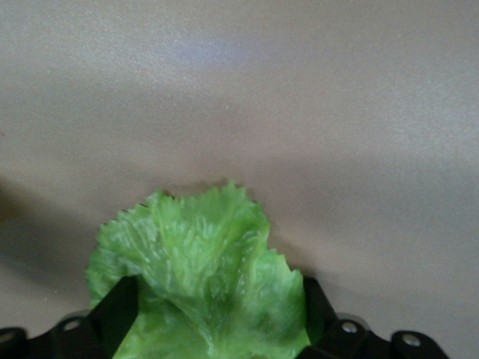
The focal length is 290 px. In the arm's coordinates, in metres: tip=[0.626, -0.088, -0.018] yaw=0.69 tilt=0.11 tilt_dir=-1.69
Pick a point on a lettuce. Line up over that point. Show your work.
Lettuce: at (221, 297)
Spot straight below the gripper: (222, 286)
Error right in the picture ≈ 0.004 m
Error up in the picture ≈ 0.015 m (measured in the arm's xy plane; from this camera angle, the point appears below the landing spot)
Picture right, in the arm's axes = (cos(yaw), sin(yaw)) = (cos(0.69), sin(0.69)) = (0.771, 0.637)
Picture up, in the arm's axes = (-sin(yaw), cos(yaw)) = (-0.637, 0.771)
Move = error right · picture right + error up · picture up = 0.004 · (0.771, 0.637) + 0.015 · (-0.637, 0.771) = (-0.006, 0.014) m
Goal = tip + move = (0.626, -0.088) + (-0.006, 0.014) = (0.620, -0.074) m
Length of the move = √((-0.006)² + 0.014²) = 0.015 m
Lined up before the move (within 0.02 m)? 0.015 < 0.02, so yes
